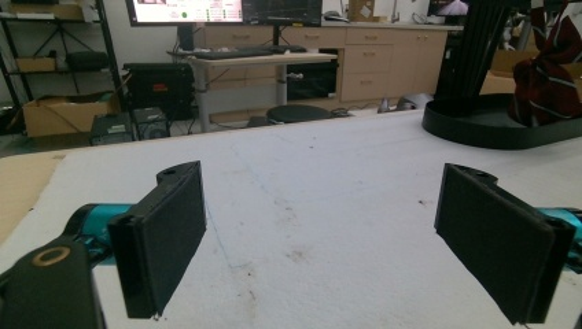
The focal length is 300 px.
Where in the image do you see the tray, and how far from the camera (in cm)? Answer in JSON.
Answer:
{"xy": [466, 129], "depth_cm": 38.6}

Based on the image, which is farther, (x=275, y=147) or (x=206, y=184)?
(x=275, y=147)

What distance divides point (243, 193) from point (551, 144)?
1.374 ft

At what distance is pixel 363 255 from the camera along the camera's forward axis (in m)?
0.198

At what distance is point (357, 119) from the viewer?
1.613ft

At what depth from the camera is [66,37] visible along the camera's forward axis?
2.542 meters

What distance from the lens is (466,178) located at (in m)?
0.086

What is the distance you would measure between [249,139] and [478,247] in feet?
1.131

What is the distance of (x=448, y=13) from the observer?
124.38 inches

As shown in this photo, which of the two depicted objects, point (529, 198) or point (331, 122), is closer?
point (529, 198)

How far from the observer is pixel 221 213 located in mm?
242

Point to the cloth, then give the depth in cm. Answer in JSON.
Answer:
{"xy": [548, 76], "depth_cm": 39.0}

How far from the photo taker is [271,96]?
2134 millimetres

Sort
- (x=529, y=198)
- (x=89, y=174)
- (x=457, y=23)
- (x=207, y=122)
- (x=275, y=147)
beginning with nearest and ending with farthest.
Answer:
(x=529, y=198), (x=89, y=174), (x=275, y=147), (x=207, y=122), (x=457, y=23)

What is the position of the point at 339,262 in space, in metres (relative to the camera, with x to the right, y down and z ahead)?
(0.031, 0.063, 0.193)

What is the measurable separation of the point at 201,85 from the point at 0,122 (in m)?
1.744

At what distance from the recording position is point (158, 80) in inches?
91.39

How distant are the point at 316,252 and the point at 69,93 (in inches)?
122.90

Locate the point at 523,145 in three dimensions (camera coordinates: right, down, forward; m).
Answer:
(0.295, -0.024, 0.375)
